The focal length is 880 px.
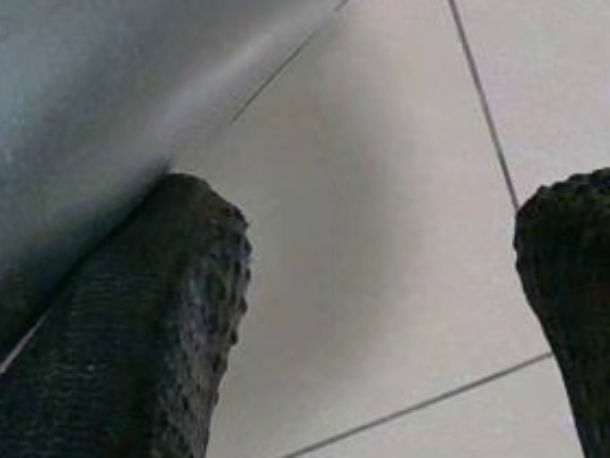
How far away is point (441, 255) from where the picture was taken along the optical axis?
20.47 inches

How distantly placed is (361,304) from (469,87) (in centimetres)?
14.4

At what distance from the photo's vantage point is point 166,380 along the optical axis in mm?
70

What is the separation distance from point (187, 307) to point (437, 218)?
44.9 centimetres

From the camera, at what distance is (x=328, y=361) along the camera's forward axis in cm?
51.7

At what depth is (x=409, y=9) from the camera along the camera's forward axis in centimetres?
50.1

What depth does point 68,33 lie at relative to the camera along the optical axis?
7.7 cm

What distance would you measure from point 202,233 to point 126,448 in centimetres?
2.7

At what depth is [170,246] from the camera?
0.083 m

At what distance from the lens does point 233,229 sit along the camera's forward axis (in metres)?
0.093

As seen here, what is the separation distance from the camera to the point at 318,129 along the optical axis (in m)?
0.501

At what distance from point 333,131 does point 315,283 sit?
0.292 ft

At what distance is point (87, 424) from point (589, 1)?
0.513m

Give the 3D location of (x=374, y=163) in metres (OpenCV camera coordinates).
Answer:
(0.041, -0.038, 0.508)

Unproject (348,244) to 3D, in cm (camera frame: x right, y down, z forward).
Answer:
(2.5, 0.8, 51.0)

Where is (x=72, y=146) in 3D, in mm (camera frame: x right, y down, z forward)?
(-20, -7, 76)

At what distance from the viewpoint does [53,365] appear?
7.0 centimetres
